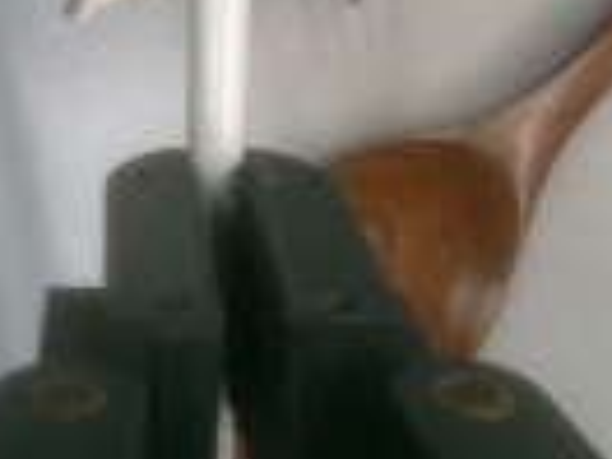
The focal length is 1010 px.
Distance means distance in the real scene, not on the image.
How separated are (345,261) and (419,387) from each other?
1.2 cm

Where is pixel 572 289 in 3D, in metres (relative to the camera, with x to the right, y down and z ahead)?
(0.045, 0.010, 0.187)

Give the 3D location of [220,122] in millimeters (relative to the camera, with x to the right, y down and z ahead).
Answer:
(-8, -9, 89)

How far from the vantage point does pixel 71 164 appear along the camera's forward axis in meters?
0.160

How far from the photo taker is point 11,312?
159 mm

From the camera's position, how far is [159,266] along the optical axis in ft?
0.251

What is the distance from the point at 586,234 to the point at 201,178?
113 mm

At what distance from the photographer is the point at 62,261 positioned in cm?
16.1

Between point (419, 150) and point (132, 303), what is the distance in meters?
0.097

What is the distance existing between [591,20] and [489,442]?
5.28 inches

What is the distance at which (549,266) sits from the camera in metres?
0.185

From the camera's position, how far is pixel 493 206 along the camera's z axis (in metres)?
0.165

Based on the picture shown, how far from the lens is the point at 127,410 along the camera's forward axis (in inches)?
2.53

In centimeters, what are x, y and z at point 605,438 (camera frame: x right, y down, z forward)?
(5.0, 3.6, 19.0)

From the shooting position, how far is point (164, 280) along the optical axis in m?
0.075

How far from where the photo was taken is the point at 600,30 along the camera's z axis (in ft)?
0.574
